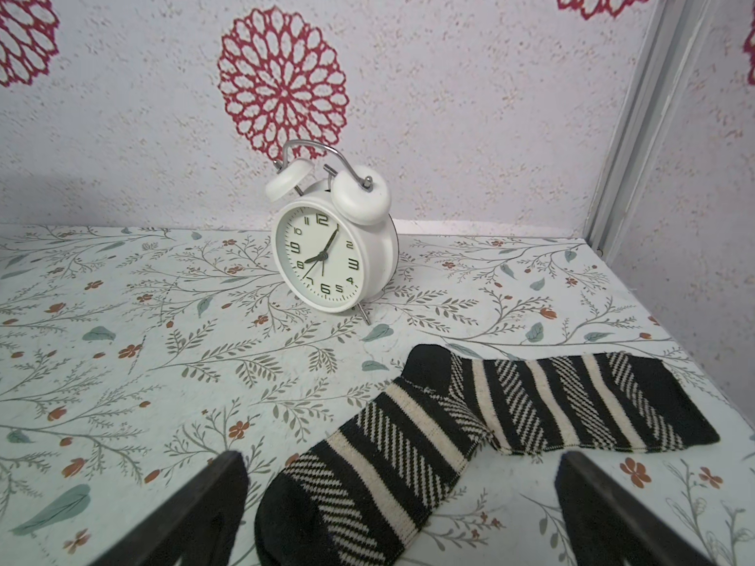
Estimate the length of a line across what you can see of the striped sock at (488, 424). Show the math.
Real size ≈ 30.9 cm
Opposite edges: (255, 521), (651, 358)
Size in pixels = √((651 − 255)² + (521 − 358)²) = 428 px
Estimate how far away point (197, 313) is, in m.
0.33
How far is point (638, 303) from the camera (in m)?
0.35
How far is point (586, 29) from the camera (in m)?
0.39
